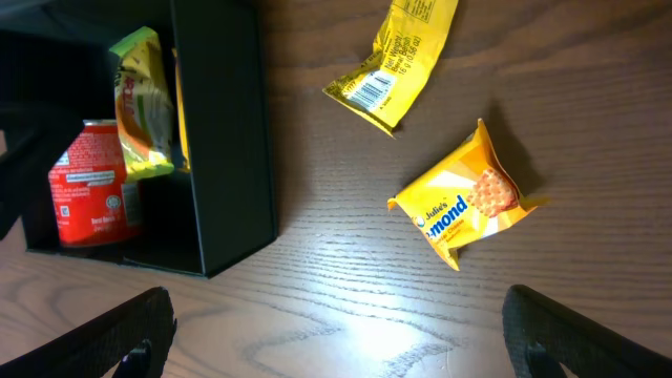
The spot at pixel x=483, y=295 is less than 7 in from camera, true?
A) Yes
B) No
B
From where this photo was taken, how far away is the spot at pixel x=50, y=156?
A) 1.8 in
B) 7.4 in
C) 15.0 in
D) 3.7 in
B
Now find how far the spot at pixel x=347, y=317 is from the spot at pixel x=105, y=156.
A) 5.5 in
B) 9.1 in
B
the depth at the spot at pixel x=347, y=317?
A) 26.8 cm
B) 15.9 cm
A
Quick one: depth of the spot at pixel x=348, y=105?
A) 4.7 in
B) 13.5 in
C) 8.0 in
C
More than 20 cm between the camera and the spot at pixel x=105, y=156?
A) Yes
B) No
A
